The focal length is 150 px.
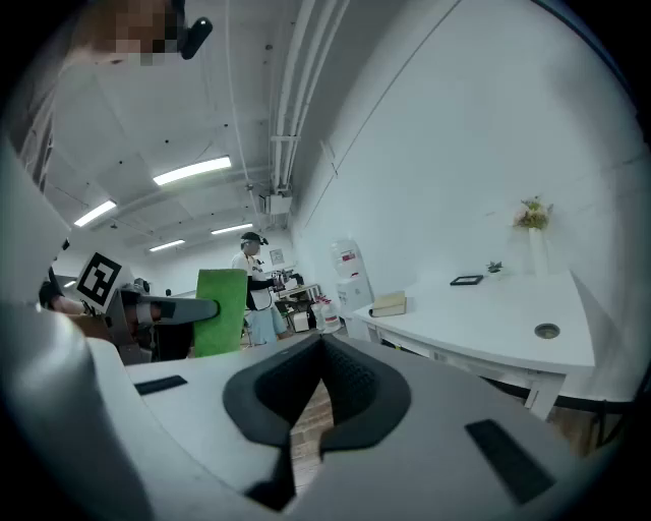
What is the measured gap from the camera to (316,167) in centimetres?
235.7

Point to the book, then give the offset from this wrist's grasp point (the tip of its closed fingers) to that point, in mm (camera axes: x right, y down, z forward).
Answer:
(389, 303), offset (318, 181, 585)

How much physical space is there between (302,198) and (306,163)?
2.841 feet

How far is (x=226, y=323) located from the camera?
190mm

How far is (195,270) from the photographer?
14.745 ft

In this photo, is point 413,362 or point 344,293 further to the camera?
point 344,293

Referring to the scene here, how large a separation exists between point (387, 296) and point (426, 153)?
3.057 feet

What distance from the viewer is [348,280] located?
1.74 m

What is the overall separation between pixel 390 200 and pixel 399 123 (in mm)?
611

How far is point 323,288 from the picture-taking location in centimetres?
343.4

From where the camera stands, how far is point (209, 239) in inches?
185.98

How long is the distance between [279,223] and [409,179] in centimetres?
525.2

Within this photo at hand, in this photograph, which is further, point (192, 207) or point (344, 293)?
point (192, 207)

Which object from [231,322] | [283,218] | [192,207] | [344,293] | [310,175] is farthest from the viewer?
[283,218]

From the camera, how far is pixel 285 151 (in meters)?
2.29

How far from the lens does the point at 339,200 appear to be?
1966mm

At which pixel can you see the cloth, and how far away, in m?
[224, 312], 0.193 m

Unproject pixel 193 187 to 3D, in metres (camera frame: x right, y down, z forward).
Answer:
(-2.962, -1.532, 2.695)

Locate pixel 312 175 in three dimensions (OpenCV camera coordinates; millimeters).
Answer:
(-213, -1445, 2598)
